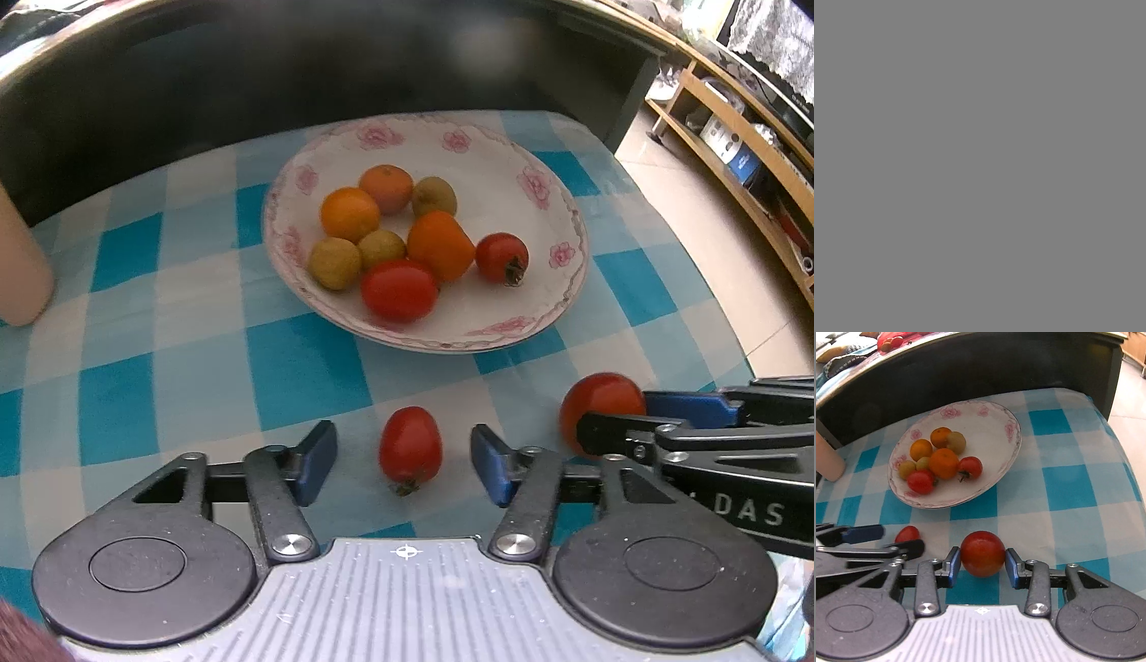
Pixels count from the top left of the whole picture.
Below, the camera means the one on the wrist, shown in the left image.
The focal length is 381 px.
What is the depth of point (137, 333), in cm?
17.9
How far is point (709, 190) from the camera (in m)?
0.891
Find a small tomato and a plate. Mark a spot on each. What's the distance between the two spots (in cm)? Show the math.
Small tomato: pixel (409, 449), depth ≈ 15.0 cm
Plate: pixel (509, 153), depth ≈ 23.3 cm
Difference in the image plane ≈ 18.8 cm
Depth difference = 23.3 − 15.0 = 8.3 cm
Distance = √(difference in the image plane² + depth difference²) = √(18.8² + 8.3²) = 20.6 cm
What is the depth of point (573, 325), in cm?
21.1
